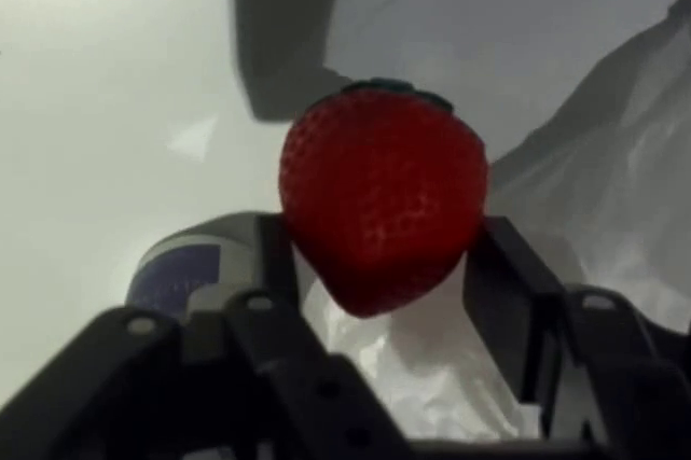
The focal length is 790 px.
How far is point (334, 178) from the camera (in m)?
0.153
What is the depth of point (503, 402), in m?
0.187
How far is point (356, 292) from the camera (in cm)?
15.5
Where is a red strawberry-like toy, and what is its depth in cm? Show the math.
Position in the image: (382, 161)
Endpoints: (323, 100), (446, 275)
Size in the image = sqrt((446 - 323)^2 + (275 - 100)^2) = 214 px
Real size ≈ 4.3 cm
Distance from the camera = focal length * real size / size in the image = 790 * 4.3 / 214 = 15.9 cm
